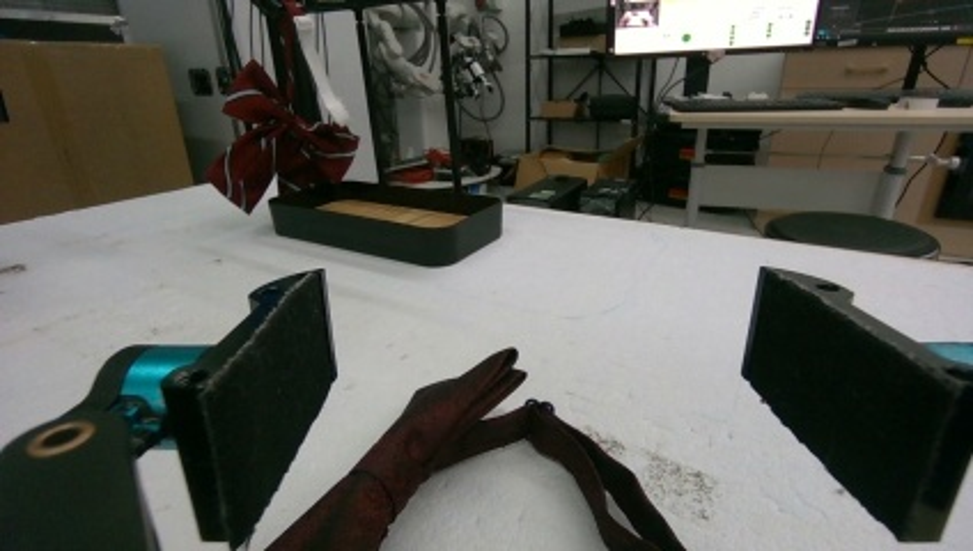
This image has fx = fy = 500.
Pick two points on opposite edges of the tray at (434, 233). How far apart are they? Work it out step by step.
Physical size ≈ 20.2 cm
Edges: (271, 212), (499, 234)
Apparent size = sqrt((499 - 271)^2 + (234 - 212)^2) = 229 px
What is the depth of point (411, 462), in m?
0.154
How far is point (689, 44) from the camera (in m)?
1.554
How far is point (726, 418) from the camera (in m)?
0.201
